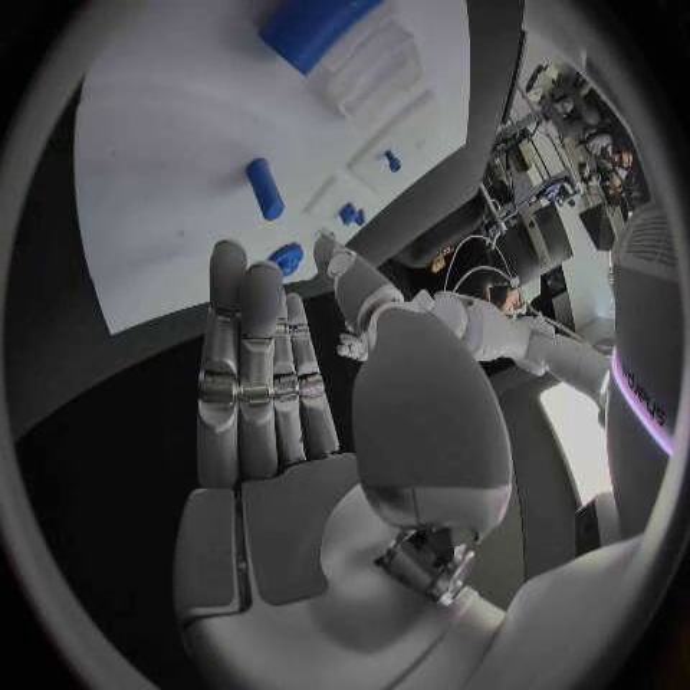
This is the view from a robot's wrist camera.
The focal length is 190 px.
> What's the distance to the point at (365,168) from the camera position? (Unit: cm) A rough figure will do. Format: JSON
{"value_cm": 19}
> When you look at this photo, can you tell me which of the two, the point at (189,301) or the point at (335,387), is positioned farther away from the camera that took it? Format: JSON
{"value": "point at (335,387)"}
> How far does the point at (189,301) sit from the point at (314,158)? (Unit: cm) A rough figure will do. Format: JSON
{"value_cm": 21}
> Estimate the true distance between the point at (365,168) and the point at (335,387). (Unit: cm) A rough figure will do. Format: JSON
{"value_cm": 94}
> Depth reading at the point at (314,158)? (Unit: cm) A rough figure will do. Format: JSON
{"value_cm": 15}
> How far away does the point at (233,219) sit from the point where this was shot? (Unit: cm) A rough figure will do. Format: JSON
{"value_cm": 15}
> How far off is the point at (301,217) from the point at (233,219)? (Unit: cm) A rough figure will do. Format: JSON
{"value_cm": 9}
> What's the z-distance of the point at (301,217) from the camera? (Unit: cm) A rough figure will do. Format: JSON
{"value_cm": 22}
